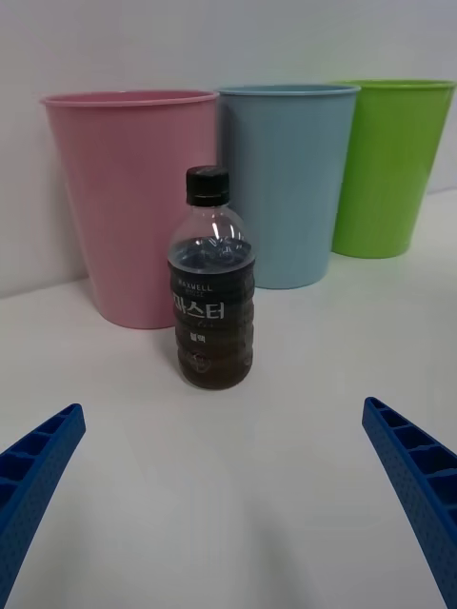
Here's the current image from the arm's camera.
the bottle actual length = 18.4 cm
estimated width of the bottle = 6.5 cm
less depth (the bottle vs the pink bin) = the bottle
